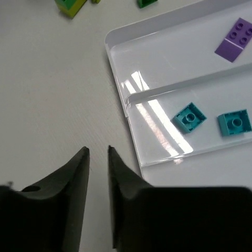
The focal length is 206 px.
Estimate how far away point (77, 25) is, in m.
0.362
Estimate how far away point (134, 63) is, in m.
0.337
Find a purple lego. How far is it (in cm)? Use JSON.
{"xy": [237, 40], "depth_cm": 29.8}
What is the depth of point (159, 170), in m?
0.310
